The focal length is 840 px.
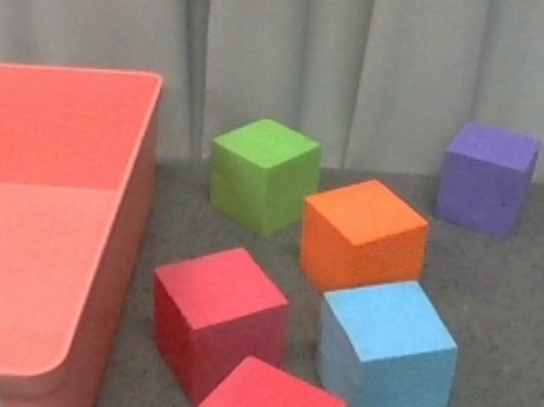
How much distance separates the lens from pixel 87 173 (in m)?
0.67

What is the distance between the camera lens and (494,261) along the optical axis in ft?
2.07

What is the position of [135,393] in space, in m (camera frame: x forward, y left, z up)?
(0.487, 0.080, -0.112)

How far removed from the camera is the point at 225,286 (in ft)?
1.58

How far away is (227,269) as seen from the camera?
19.60 inches

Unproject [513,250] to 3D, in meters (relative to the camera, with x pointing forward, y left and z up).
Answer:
(0.644, -0.185, -0.037)

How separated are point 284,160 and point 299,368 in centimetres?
17.0

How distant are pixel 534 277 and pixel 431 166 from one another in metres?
0.16

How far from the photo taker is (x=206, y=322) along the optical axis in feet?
1.50

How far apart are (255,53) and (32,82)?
176 mm

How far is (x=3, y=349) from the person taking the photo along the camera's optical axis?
0.51m

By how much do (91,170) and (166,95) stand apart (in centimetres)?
9.3

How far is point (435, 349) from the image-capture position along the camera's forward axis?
1.465 ft

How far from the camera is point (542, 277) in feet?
2.02

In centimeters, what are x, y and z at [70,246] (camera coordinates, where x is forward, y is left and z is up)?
(61.1, 14.8, -3.2)

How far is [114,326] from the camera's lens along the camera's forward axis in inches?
19.80

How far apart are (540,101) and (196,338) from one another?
401 mm
